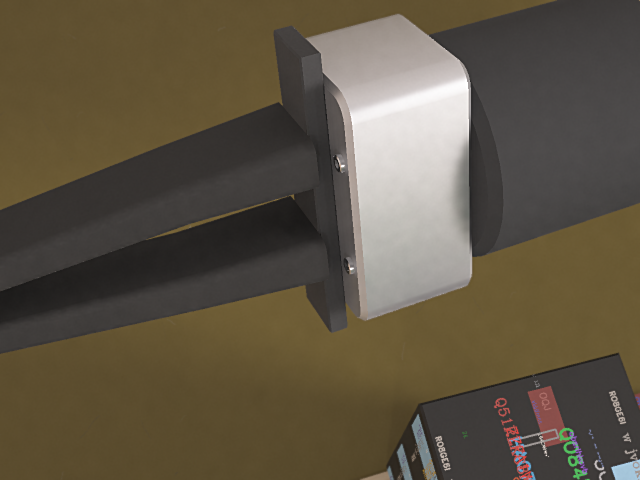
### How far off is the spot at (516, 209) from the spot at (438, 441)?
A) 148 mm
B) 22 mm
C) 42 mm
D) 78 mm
D)

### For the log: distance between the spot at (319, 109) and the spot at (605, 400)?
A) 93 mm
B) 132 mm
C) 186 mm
B)

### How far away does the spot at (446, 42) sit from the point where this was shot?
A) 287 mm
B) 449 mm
A)

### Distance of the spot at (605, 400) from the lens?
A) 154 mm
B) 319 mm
B)

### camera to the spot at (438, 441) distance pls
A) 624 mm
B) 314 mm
B)

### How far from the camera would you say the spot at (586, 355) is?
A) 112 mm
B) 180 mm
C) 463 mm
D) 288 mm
C)

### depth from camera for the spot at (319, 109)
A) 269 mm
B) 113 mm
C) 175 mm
A)

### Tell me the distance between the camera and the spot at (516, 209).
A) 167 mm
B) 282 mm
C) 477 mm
B)

